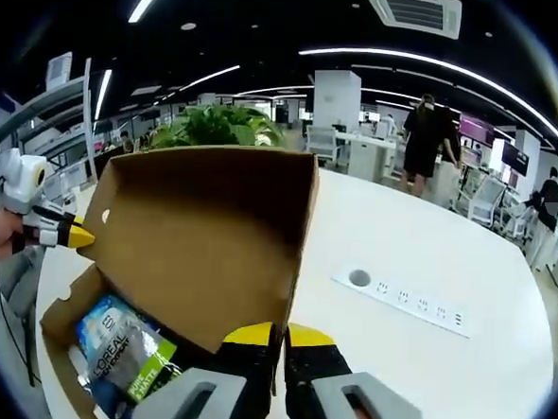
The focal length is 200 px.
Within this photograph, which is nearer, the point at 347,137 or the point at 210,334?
the point at 210,334

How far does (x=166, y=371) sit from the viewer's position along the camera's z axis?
0.359 ft

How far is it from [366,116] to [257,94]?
3275 mm

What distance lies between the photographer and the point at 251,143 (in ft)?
1.50

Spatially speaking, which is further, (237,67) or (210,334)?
(237,67)

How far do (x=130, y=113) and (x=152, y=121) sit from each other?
82.0cm

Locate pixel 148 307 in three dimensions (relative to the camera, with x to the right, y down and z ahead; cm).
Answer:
(-13.1, 9.4, 15.0)

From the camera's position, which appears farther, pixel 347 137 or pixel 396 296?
pixel 347 137

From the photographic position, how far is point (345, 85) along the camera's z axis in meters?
4.23

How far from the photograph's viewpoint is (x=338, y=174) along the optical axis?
2.886ft

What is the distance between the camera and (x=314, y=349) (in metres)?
0.07

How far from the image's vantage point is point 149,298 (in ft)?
0.51

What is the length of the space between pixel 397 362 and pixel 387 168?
300.1 centimetres

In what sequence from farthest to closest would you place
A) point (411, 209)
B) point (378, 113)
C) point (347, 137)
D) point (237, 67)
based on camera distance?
point (378, 113) > point (237, 67) > point (347, 137) > point (411, 209)

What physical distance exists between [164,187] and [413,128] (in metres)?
2.63

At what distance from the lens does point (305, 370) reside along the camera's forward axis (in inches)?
2.28

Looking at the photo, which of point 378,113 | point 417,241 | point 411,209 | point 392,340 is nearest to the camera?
point 392,340

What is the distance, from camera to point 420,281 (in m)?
0.30

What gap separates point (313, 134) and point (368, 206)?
2.61 metres

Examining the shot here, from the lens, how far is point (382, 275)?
0.32 metres

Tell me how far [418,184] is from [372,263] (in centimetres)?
243.9

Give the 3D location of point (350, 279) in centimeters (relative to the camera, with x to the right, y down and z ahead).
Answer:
(12.4, 11.9, 31.5)

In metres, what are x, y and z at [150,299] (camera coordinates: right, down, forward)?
(-0.127, 0.085, 0.153)
